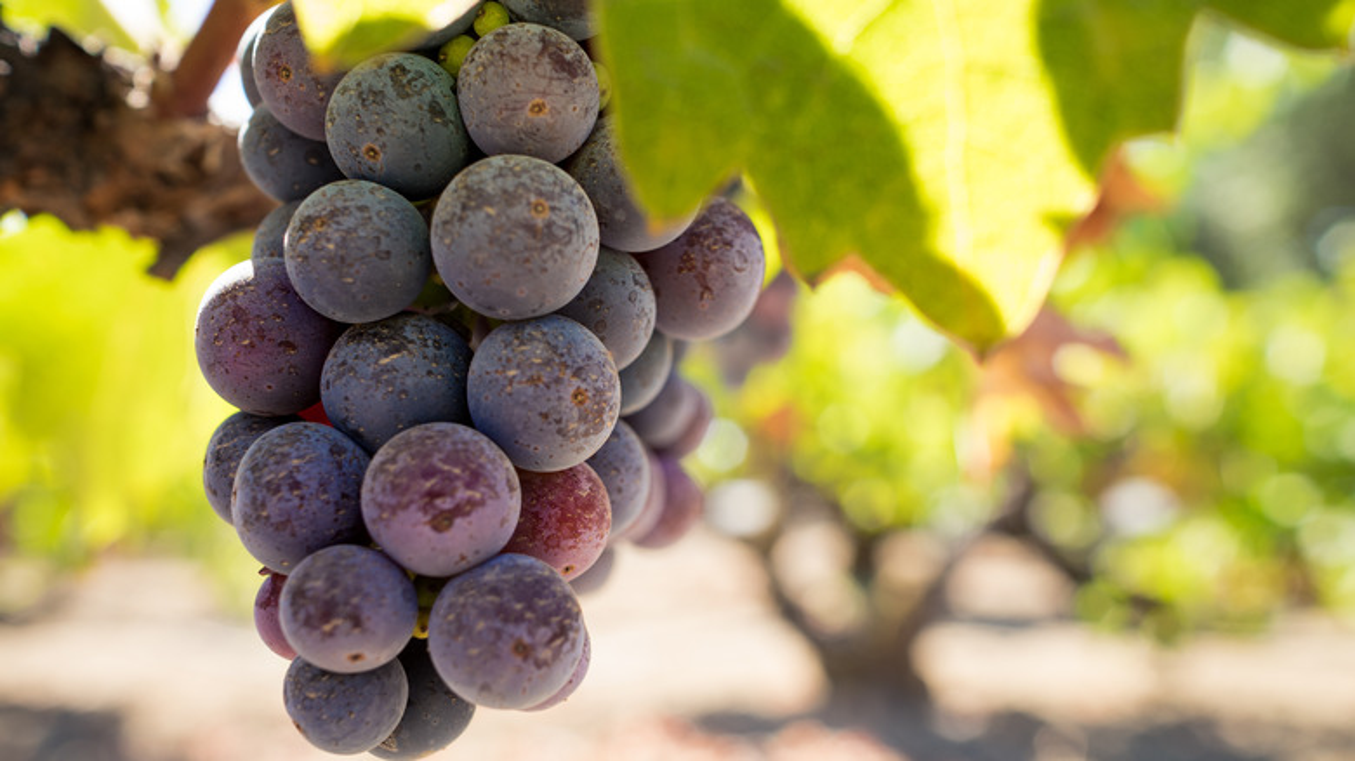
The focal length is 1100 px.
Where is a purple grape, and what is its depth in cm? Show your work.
Position in the image: (515, 237)
Endpoints: (438, 204), (591, 271)
Apparent span = √((591 - 438)² + (271 - 204)²) = 167 px
Physical span ≈ 1.5 cm
Depth = focal length × physical span / apparent span = 1100 × 1.5 / 167 = 9.9 cm
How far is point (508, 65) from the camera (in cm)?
10.6
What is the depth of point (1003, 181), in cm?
9.9
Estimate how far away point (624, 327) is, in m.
0.115
